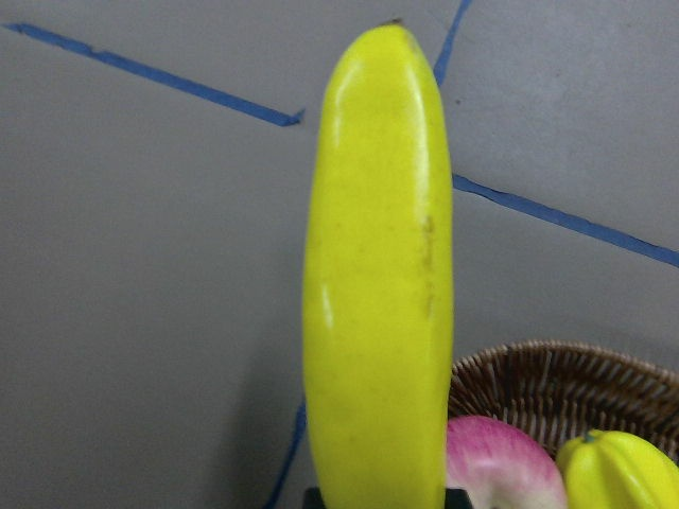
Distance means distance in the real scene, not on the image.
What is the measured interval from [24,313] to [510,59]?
408 millimetres

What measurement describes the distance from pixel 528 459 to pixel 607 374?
0.078 meters

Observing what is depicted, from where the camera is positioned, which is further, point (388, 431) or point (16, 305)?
point (16, 305)

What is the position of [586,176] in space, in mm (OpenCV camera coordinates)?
(171, -53, 343)

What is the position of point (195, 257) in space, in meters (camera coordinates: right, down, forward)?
(-0.107, 0.003, 0.361)

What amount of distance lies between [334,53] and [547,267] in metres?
0.223

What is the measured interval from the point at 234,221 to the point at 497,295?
194 mm

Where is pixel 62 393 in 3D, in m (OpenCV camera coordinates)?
(-0.202, 0.102, 0.355)

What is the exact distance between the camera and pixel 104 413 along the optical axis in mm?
350

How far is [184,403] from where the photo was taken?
1.133 feet

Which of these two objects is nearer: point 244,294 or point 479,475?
point 479,475

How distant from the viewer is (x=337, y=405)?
119 mm

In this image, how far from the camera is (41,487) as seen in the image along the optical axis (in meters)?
0.346

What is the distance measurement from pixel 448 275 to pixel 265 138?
27.6cm

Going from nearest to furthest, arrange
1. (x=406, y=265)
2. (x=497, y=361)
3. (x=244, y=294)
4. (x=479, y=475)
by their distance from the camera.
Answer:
(x=406, y=265) → (x=479, y=475) → (x=497, y=361) → (x=244, y=294)

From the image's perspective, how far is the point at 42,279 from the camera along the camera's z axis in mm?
369

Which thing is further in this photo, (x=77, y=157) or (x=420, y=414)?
(x=77, y=157)

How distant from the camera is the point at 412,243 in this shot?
117mm

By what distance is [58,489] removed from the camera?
0.344m

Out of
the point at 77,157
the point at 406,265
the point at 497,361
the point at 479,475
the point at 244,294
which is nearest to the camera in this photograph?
the point at 406,265

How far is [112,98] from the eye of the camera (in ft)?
1.272

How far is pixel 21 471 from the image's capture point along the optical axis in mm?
349

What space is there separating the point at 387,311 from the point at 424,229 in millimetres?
22
